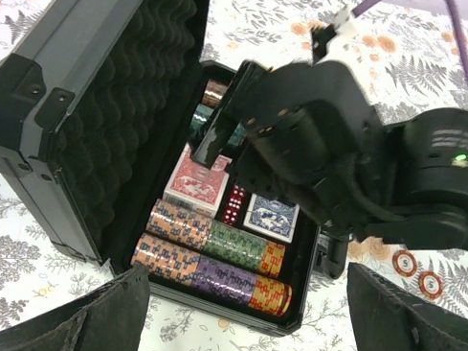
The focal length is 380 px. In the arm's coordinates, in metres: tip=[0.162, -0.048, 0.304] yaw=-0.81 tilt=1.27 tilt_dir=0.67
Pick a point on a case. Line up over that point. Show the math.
Case: at (98, 121)
Spot straight below the gripper: (173, 341)
Offset right in the image ~ -0.083 m
Offset up in the image ~ 0.132 m
Image right, in the arm's axes = (cos(yaw), sin(yaw)) = (cos(-0.81), sin(-0.81)) = (0.689, -0.724)
Image up, in the arm's axes = (-sin(yaw), cos(yaw)) = (0.724, 0.689)
Move = offset right * image right + offset up * image up = -0.083 * (0.689, -0.724) + 0.132 * (0.724, 0.689) = (0.038, 0.151) m
New position = tip + move = (0.162, -0.048) + (0.038, 0.151) = (0.200, 0.103) m
Length of the move = sqrt(0.038**2 + 0.151**2) = 0.156 m
Lined up before the move (within 0.02 m)? 0.156 >= 0.02, so no
